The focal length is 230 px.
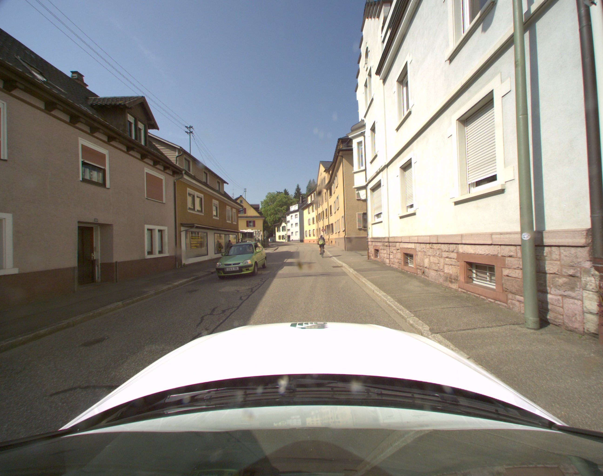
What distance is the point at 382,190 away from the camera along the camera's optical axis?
34.4ft

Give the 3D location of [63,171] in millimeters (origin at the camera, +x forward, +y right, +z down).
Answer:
(6749, -7251, -1934)

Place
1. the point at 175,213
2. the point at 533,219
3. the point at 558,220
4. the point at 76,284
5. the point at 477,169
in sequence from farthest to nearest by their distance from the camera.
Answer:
the point at 175,213
the point at 76,284
the point at 477,169
the point at 533,219
the point at 558,220

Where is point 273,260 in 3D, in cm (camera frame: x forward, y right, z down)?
(1631, -230, 170)

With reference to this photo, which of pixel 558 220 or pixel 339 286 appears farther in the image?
pixel 339 286

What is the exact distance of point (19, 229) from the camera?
18.5ft

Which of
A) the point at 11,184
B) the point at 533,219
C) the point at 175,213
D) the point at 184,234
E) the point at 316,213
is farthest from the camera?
the point at 316,213

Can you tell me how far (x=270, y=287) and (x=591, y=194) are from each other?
21.6 ft

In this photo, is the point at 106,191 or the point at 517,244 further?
the point at 106,191

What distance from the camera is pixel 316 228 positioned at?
50.6 meters

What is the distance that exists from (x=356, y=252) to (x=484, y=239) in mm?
16188

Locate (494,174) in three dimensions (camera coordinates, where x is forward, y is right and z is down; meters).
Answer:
(4.11, 3.44, -1.12)

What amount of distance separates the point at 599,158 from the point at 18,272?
36.2 feet

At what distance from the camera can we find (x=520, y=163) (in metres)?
3.25

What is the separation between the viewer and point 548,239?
3151 mm

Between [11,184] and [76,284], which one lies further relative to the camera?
[76,284]

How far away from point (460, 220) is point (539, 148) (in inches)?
79.9

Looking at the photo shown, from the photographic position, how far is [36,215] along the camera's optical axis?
6.02 metres

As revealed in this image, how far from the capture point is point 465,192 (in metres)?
5.12

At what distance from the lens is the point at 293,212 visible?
250 feet

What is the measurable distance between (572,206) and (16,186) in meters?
11.0

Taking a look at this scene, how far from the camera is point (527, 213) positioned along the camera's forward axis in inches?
126

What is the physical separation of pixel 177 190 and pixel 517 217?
1458 centimetres
